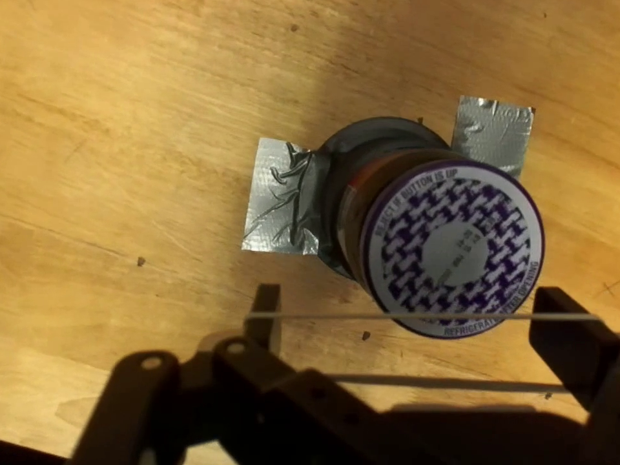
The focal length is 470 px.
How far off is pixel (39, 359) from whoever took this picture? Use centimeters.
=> 31 cm
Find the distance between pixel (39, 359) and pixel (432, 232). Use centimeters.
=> 27 cm
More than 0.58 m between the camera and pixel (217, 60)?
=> no
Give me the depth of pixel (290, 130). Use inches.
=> 11 in
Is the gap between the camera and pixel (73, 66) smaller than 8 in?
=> no
